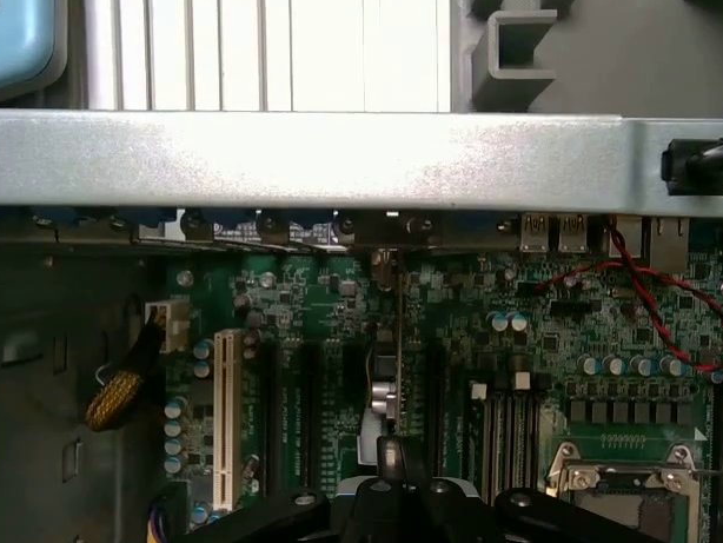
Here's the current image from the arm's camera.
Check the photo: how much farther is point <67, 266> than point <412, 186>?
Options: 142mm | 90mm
90mm
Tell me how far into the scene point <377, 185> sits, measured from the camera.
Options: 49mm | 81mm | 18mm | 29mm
81mm
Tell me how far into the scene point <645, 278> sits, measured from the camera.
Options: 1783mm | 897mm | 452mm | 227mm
227mm
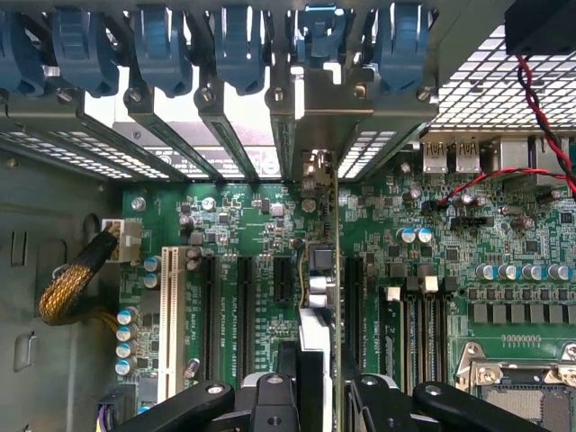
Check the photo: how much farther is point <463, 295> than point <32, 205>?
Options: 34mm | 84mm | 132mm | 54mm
54mm
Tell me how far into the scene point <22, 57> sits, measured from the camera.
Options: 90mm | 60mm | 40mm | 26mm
90mm
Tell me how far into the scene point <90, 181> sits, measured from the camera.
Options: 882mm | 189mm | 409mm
189mm
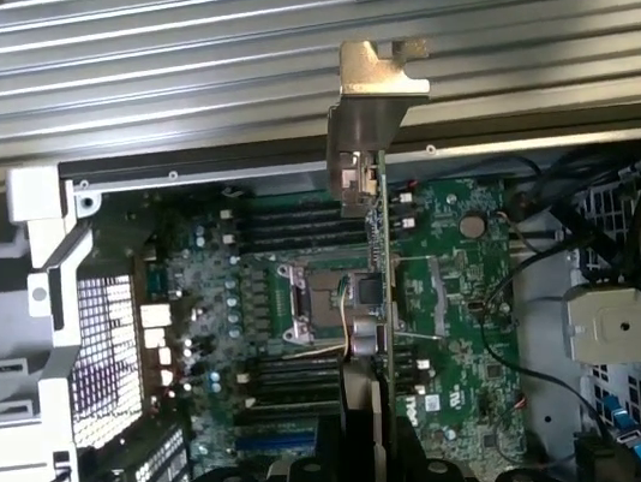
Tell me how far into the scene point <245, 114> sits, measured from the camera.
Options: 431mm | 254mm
431mm
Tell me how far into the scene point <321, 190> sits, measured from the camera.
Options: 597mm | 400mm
400mm
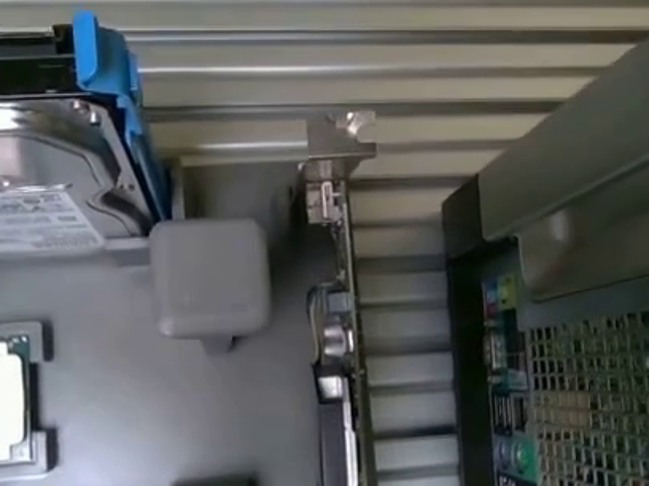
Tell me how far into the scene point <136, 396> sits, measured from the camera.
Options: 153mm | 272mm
272mm
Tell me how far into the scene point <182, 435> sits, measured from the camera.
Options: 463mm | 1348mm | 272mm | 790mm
272mm
